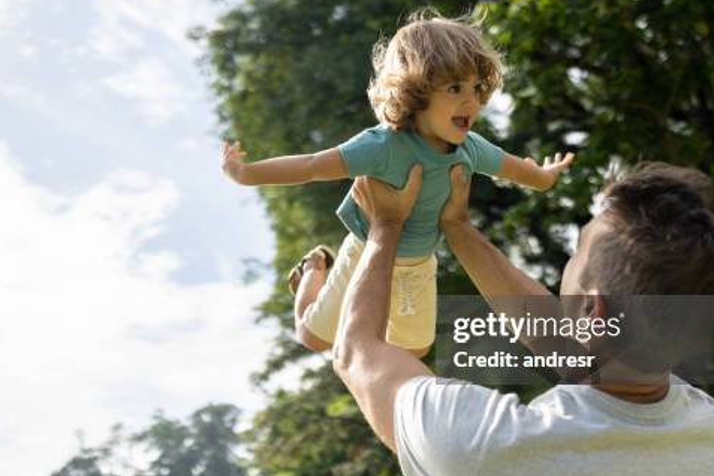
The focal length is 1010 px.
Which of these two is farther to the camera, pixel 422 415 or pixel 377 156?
pixel 377 156

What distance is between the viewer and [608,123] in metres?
11.6

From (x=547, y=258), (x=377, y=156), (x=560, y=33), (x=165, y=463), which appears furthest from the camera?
(x=165, y=463)

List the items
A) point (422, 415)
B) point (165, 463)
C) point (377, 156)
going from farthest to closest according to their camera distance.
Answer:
point (165, 463) → point (377, 156) → point (422, 415)

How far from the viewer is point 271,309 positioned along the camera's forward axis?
51.2ft

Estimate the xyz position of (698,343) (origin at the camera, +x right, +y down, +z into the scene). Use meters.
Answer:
(0.73, 0.23, 2.17)

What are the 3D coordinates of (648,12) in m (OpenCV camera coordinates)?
(3.20, -2.47, 11.14)

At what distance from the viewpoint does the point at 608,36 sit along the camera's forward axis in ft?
35.4

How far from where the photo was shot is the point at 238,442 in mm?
15345

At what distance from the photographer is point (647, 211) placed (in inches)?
70.4

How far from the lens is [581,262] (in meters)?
1.85

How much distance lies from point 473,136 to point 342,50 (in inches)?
399

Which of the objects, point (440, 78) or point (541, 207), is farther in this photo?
point (541, 207)

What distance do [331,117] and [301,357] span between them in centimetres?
426

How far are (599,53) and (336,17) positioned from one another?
166 inches

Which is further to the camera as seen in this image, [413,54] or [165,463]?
[165,463]

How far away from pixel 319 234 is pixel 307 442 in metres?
2.97

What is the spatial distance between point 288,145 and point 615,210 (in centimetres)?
1222

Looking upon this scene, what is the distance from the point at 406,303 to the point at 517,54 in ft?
26.0

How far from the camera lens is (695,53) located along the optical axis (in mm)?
11420

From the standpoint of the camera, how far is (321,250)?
12.7 feet

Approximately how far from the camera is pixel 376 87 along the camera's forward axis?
10.9ft

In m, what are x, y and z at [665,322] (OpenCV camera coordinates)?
(0.54, 0.15, 1.77)
